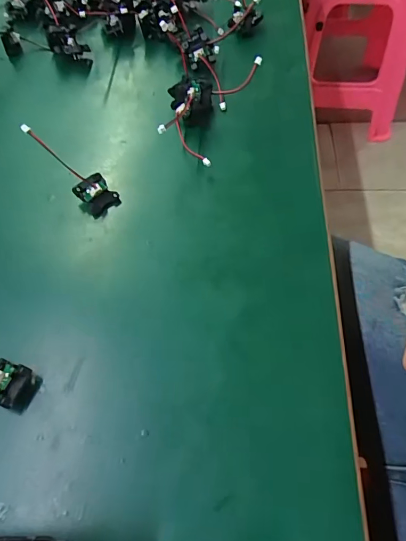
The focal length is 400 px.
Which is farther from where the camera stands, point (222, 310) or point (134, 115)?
point (134, 115)

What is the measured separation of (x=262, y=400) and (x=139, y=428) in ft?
0.204

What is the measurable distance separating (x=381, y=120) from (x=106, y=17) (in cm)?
113.5

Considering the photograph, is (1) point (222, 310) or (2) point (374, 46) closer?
(1) point (222, 310)

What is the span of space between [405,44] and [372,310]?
107.0cm

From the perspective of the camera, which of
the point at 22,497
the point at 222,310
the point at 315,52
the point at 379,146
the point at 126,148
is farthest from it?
the point at 379,146

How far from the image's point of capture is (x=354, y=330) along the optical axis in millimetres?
324

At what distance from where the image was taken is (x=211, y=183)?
274 mm

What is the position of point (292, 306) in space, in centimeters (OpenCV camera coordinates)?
(5.0, 2.0, 22.5)

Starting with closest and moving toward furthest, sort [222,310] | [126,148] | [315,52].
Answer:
[222,310] → [126,148] → [315,52]

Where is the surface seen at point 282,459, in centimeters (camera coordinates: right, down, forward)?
(3.7, 8.8, 18.8)

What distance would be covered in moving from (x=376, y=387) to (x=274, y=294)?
5.90 inches

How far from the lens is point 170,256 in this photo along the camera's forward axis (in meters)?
0.246

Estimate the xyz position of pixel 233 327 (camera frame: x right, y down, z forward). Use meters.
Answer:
(0.017, 0.032, 0.222)

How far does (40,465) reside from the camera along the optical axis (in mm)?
187

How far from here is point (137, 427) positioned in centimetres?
19.5

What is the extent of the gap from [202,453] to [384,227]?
109.5 centimetres

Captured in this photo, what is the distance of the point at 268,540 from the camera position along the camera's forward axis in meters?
0.176

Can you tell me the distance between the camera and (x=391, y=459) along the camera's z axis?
29.9 centimetres

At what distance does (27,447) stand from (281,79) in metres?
0.313

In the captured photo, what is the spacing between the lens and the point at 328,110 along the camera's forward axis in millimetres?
1243

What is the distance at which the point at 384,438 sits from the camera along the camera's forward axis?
0.305 m

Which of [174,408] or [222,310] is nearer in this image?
[174,408]
